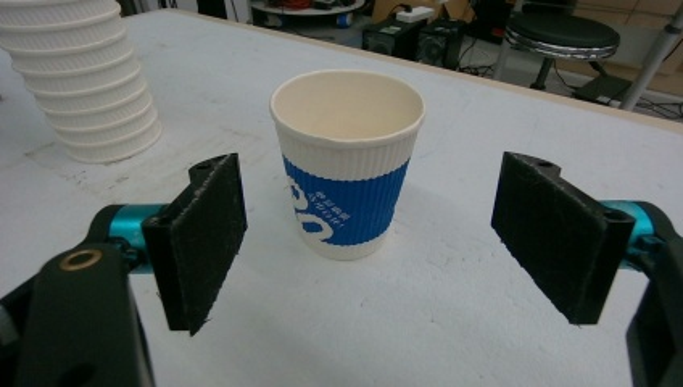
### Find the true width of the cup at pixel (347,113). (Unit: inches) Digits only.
2.5

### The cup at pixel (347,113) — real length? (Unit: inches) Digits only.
4.2

